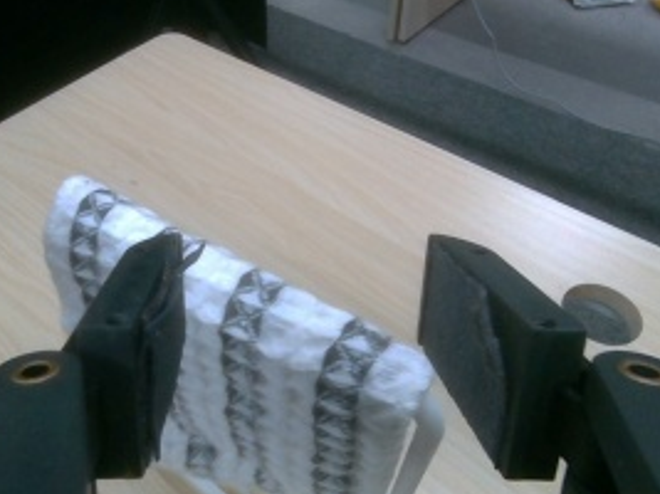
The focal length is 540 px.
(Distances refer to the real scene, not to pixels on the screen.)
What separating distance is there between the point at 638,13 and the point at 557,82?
528 mm

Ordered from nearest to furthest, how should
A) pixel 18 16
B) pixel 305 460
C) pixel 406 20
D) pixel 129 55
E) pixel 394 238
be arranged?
pixel 305 460 → pixel 394 238 → pixel 129 55 → pixel 18 16 → pixel 406 20

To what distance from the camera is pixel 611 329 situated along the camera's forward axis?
0.39 meters

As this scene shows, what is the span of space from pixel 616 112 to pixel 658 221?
1.302 ft

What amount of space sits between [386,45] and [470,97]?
13.91 inches

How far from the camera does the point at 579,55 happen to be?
175.6 cm

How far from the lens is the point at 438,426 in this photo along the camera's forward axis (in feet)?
0.50

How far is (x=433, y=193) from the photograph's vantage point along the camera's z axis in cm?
46.6

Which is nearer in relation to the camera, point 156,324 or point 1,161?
point 156,324

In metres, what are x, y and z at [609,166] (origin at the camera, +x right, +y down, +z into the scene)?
(0.687, -0.201, 1.440)

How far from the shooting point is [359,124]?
52.4cm

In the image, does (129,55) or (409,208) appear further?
(129,55)

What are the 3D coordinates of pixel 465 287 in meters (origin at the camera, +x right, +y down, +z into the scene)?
(0.022, 0.007, 0.091)

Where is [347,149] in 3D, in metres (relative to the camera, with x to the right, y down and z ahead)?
(0.014, -0.090, 0.500)

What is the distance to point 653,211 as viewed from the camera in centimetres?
134.8

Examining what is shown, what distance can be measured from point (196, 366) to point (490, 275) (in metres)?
0.12

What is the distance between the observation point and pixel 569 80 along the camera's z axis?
5.470 ft

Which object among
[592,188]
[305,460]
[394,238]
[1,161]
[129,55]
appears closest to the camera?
[305,460]

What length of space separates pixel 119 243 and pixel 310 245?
0.851 ft

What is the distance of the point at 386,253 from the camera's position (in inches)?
16.68

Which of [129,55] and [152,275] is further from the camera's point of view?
[129,55]

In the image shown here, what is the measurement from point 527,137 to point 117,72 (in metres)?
1.21

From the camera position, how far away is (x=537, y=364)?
7.5cm
